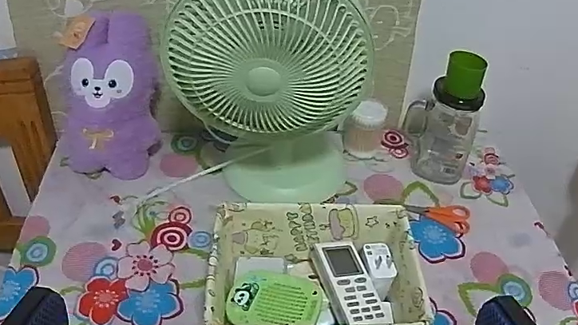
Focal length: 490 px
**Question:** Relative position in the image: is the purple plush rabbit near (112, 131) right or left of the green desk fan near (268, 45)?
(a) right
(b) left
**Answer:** b

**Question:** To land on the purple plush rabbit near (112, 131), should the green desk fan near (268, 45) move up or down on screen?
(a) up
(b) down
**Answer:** b

